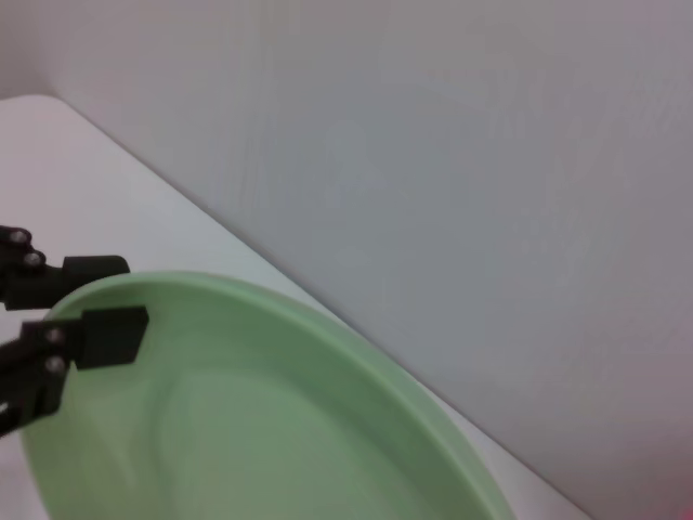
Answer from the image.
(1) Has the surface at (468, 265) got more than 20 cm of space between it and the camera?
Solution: Yes.
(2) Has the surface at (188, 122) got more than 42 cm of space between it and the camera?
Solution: Yes.
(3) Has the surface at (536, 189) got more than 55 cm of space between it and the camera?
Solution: No.
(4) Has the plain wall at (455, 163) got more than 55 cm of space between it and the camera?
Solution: No.
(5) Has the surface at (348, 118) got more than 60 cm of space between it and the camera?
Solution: No.
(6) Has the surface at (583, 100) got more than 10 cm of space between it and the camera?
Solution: Yes.
